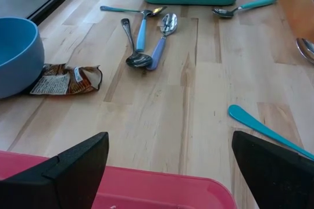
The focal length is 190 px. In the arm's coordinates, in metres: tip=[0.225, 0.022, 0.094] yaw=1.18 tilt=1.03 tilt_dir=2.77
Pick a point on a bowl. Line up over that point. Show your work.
Bowl: pixel (1, 55)
Spot straight below the gripper: (169, 176)
Offset right in the picture ≈ -0.279 m
Offset up in the picture ≈ 0.217 m
Picture right, in the arm's axes = (cos(yaw), sin(yaw)) = (cos(1.18), sin(1.18)) = (0.381, 0.925)
Picture up, in the arm's axes = (-sin(yaw), cos(yaw)) = (-0.925, 0.381)
Move = offset right * picture right + offset up * picture up = -0.279 * (0.381, 0.925) + 0.217 * (-0.925, 0.381) = (-0.307, -0.175) m
New position = tip + move = (0.225, 0.022) + (-0.307, -0.175) = (-0.082, -0.153) m
Length of the move = sqrt((-0.307)^2 + (-0.175)^2) = 0.353 m
Lined up already (within 0.02 m)? 0.353 >= 0.02, so no
